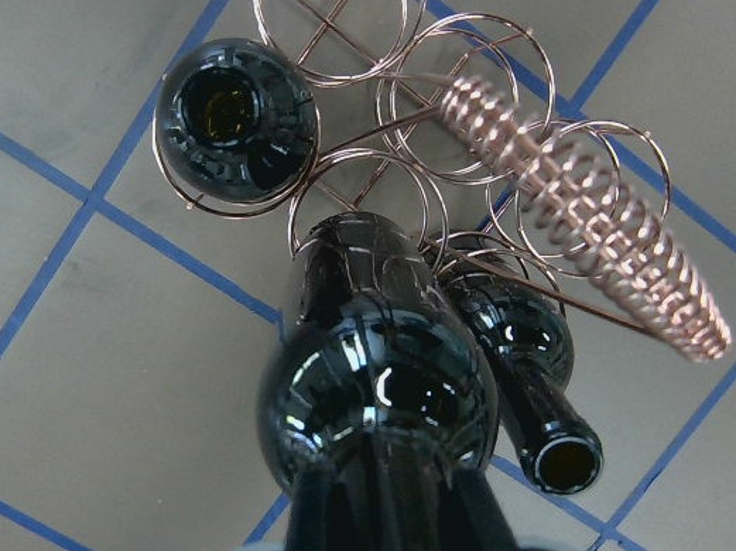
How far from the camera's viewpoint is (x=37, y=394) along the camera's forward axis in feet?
1.540

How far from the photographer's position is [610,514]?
54.1 cm

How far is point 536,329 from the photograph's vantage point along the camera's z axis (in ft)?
1.032

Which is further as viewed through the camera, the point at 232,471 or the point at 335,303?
the point at 232,471

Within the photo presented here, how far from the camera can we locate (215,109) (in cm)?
27.2

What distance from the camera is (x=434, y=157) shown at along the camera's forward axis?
1.503 feet

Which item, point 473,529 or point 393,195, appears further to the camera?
point 393,195

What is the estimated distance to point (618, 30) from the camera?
451mm

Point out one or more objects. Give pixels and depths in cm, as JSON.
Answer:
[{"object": "twisted handle", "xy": [591, 214], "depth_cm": 14.2}, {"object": "held bottle", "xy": [373, 383], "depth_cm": 17.0}]

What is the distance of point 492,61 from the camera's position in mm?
447

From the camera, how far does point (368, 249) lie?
0.252 meters

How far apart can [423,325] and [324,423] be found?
0.129 ft

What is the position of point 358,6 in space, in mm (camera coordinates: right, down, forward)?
(-7, -179, 431)

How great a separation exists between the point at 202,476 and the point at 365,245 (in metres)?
0.316

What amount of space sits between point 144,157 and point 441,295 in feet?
0.972

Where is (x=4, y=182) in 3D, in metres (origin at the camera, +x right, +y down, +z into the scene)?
(-0.246, -0.063, 0.433)

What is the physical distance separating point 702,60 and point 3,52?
47.5cm

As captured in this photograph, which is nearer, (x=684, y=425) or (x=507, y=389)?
(x=507, y=389)
